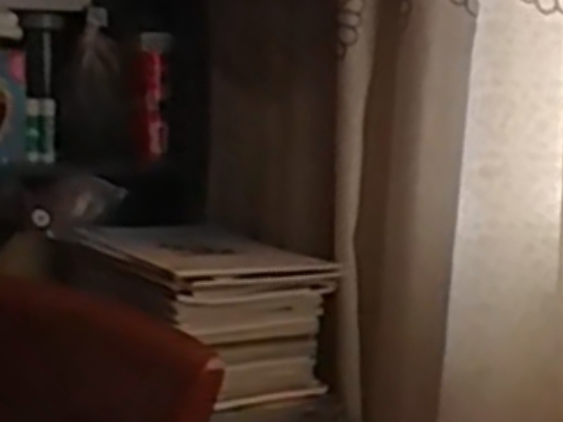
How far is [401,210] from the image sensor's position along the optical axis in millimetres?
1263

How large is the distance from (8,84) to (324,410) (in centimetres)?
55.1

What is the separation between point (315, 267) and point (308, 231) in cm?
11.7

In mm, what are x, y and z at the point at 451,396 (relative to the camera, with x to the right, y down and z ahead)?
(185, 202, 1181)

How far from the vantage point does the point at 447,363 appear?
117.8 cm

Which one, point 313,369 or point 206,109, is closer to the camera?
point 313,369

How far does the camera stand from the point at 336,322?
1.260 metres

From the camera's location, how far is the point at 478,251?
3.675 ft

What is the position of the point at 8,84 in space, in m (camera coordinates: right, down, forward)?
(-0.332, -0.153, 1.358)

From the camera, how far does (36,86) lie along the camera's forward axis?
138.7 centimetres

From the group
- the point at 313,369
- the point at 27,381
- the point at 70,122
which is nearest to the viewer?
the point at 27,381

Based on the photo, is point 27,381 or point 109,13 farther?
point 109,13

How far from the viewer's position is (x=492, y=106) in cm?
107.9

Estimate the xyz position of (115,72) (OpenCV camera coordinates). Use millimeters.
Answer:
(-210, -175, 1405)

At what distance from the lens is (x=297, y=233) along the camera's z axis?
4.473 ft

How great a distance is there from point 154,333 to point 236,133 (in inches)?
15.43

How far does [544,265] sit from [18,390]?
531mm

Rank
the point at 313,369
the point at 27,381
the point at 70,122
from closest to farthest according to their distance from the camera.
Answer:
1. the point at 27,381
2. the point at 313,369
3. the point at 70,122

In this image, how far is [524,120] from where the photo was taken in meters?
1.072

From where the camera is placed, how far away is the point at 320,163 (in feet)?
4.410

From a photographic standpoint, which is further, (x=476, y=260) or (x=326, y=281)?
(x=326, y=281)

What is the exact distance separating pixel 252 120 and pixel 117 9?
0.238 metres

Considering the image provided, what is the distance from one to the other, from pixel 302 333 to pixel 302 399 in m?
0.075
